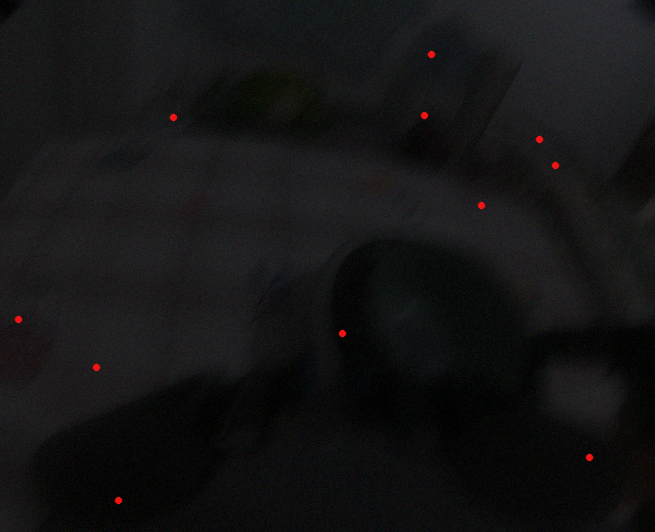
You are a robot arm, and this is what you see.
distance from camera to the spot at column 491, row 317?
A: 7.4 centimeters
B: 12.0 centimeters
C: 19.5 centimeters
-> C
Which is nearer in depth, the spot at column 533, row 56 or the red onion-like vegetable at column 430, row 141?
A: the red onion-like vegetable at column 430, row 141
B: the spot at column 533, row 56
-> A
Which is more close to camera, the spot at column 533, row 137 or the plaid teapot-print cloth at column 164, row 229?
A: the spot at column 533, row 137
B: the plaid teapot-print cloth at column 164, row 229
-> B
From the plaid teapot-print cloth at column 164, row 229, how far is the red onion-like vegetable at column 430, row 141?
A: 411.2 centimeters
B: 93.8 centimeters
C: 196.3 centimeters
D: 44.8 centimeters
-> D
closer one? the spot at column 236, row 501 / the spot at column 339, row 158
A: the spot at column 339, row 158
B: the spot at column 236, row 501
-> B
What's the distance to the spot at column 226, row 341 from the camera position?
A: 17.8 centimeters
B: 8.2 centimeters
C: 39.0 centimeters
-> A
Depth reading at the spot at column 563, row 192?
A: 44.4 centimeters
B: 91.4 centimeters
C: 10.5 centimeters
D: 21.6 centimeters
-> A
